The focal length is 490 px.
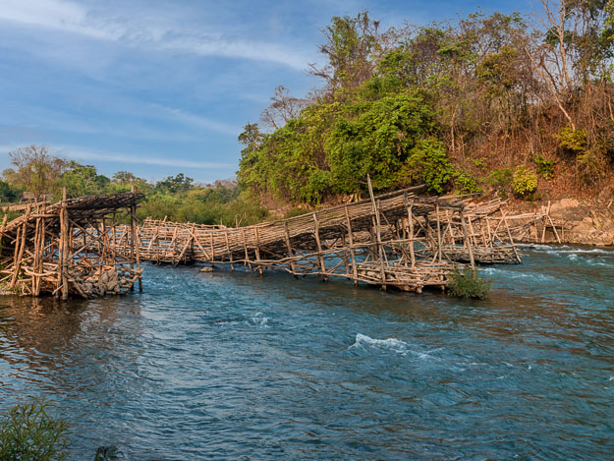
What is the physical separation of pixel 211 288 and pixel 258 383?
11.2m

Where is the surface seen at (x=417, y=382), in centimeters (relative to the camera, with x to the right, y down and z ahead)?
(214, 295, 947)

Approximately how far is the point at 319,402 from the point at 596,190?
3092 cm

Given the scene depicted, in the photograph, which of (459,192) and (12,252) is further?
(459,192)

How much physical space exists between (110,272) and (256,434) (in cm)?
1261

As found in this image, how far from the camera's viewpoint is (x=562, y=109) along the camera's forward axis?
3479cm

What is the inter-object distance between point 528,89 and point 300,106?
23.3 m

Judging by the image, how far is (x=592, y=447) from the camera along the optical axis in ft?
23.3

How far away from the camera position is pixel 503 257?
2453 cm

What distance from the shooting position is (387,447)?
7.15 metres

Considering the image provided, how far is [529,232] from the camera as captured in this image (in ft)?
108

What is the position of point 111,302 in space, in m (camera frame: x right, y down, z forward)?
(-6.83, 2.51, 17.22)

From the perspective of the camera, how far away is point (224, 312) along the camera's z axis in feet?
52.5

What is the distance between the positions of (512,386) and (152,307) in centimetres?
1173

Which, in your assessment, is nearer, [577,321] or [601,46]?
[577,321]

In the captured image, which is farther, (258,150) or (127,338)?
(258,150)

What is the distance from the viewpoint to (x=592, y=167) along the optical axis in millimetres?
32419

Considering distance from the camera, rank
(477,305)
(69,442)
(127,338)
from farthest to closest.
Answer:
(477,305), (127,338), (69,442)

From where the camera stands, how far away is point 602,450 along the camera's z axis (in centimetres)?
702

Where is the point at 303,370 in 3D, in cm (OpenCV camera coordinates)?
(-8, 294, 1033)

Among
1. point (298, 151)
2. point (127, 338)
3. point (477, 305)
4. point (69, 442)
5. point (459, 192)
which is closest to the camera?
point (69, 442)

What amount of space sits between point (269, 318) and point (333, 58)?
41.4 metres

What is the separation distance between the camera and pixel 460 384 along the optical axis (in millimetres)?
9333
